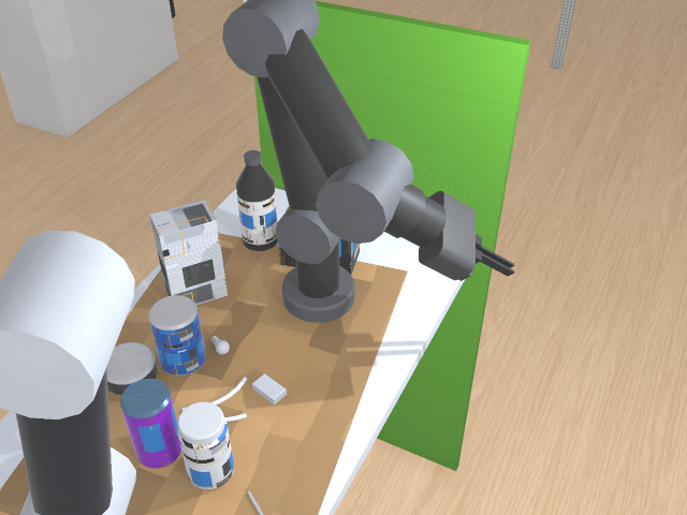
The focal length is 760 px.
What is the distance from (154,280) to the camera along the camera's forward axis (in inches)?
52.72

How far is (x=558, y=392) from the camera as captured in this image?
2.204 metres

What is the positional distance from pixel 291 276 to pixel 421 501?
3.008 ft

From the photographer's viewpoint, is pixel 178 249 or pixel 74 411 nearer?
pixel 74 411

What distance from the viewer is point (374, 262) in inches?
54.18

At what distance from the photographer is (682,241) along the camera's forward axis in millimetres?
2710

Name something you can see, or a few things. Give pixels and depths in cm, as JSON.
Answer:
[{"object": "jar", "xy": [205, 445], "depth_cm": 95.8}, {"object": "can", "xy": [177, 335], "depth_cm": 111.1}, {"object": "box", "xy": [190, 252], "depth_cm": 121.5}, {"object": "block", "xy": [269, 388], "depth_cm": 113.6}]

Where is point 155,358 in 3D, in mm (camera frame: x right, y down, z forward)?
(-292, 157, 1159)

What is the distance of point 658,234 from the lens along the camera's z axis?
274.1 centimetres

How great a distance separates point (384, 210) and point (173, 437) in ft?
1.406

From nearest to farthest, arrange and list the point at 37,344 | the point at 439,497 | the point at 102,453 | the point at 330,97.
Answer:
1. the point at 37,344
2. the point at 102,453
3. the point at 330,97
4. the point at 439,497

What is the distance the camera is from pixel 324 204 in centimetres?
94.2

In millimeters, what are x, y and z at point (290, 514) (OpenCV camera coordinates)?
(-70, 339, 996)

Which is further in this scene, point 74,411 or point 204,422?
point 204,422

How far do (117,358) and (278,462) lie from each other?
0.305 metres

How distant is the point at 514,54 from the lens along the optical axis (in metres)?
1.238

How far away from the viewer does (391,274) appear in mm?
1351

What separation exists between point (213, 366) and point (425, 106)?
23.52 inches
